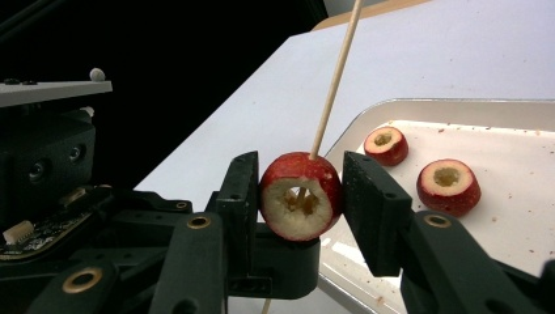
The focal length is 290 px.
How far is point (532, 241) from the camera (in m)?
0.131
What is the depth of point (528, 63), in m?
0.208
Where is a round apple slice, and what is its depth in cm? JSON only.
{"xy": [301, 213], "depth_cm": 8.4}
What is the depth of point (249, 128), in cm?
38.9
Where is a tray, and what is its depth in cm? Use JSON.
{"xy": [492, 134], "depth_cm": 18.0}
